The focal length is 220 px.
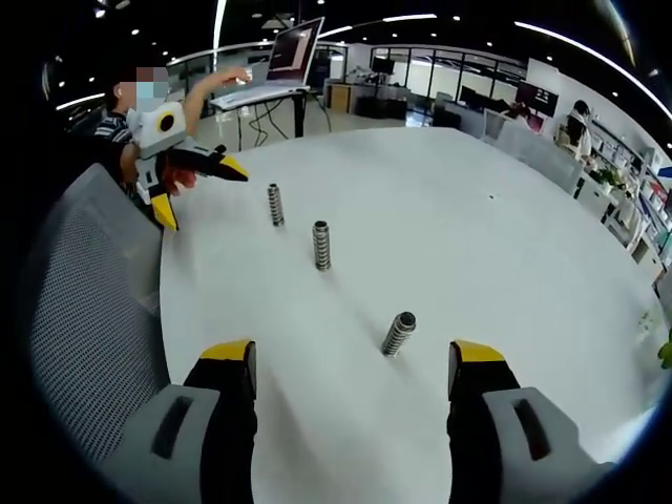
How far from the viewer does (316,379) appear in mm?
154

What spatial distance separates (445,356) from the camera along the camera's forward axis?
16.8 cm

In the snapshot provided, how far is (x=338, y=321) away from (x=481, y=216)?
312 mm

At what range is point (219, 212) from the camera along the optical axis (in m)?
0.32

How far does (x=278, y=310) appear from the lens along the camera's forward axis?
201 millimetres

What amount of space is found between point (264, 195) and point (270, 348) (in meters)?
0.26

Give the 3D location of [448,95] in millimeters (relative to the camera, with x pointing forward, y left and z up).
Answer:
(3469, -2190, 3234)

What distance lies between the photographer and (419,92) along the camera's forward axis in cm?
397.6

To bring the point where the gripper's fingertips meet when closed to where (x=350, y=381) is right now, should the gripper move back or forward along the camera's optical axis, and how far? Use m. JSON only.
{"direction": "forward", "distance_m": 0.029}

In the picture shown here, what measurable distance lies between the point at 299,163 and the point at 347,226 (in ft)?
0.80

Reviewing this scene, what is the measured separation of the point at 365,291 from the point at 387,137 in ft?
1.94

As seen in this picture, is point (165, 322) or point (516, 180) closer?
point (165, 322)

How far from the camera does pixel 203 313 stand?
18.9cm

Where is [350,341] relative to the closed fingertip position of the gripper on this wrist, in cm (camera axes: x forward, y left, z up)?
(5.5, -0.1, -1.8)

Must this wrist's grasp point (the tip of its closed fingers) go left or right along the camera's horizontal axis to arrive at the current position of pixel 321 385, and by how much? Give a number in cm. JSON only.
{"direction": "left", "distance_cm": 2.2}

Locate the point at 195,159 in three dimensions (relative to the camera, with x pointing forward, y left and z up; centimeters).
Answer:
(23.2, 20.0, 12.1)

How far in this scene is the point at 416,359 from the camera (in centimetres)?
16.7

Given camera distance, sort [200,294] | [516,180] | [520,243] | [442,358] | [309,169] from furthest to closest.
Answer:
[516,180], [309,169], [520,243], [200,294], [442,358]

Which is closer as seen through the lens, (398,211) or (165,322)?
(165,322)

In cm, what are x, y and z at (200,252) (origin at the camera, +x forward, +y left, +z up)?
(25.1, 19.2, -0.5)

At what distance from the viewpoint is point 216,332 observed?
0.18 meters

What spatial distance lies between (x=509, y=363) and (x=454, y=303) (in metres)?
0.09

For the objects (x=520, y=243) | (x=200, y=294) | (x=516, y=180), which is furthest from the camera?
(x=516, y=180)

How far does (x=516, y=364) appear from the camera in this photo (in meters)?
0.15

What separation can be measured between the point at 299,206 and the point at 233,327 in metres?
0.21

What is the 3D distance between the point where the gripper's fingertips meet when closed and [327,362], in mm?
55

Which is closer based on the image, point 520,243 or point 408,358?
point 408,358
